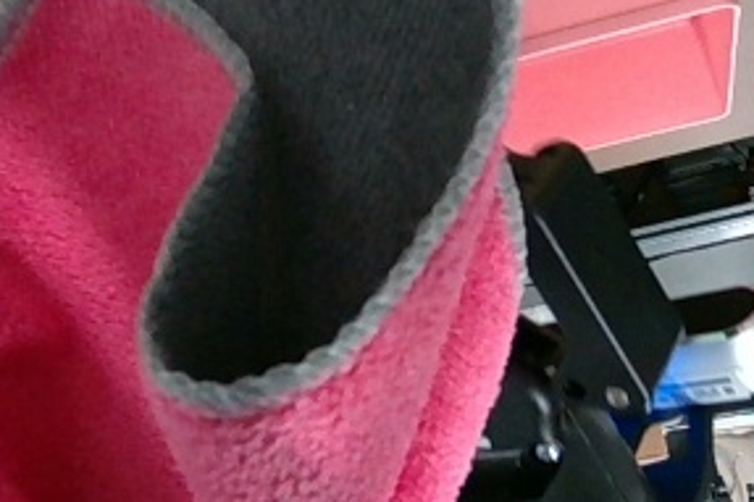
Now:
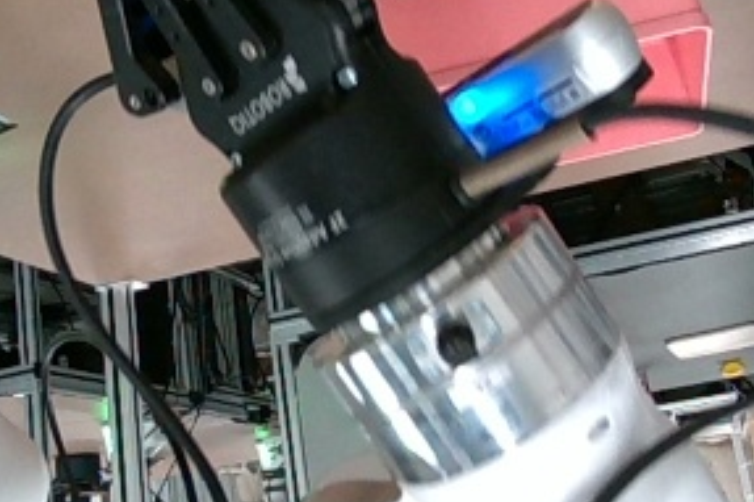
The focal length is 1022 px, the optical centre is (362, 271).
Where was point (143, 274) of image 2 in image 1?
hidden
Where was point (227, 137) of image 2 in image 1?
moved
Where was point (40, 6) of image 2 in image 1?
out of view
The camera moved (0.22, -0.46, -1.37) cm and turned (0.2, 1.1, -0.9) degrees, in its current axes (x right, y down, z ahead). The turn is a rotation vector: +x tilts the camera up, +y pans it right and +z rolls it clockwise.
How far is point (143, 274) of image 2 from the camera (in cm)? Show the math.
Match in image 1: hidden, so can't triangulate
Depth by eye ≈ 160.1 cm
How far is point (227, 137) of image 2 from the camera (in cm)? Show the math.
Match in image 1: it moved, so can't triangulate
Depth by eye ≈ 38.1 cm
